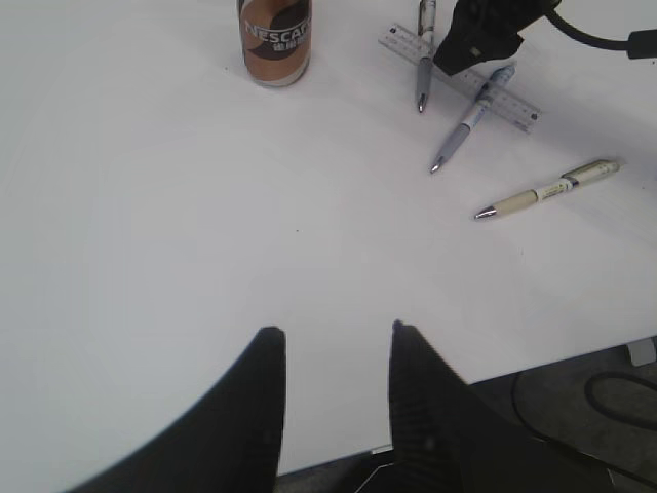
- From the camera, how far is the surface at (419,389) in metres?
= 0.089
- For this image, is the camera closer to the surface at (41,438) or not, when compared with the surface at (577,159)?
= yes
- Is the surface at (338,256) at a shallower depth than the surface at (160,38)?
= yes
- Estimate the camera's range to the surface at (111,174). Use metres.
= 0.404
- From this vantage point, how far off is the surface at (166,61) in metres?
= 0.450
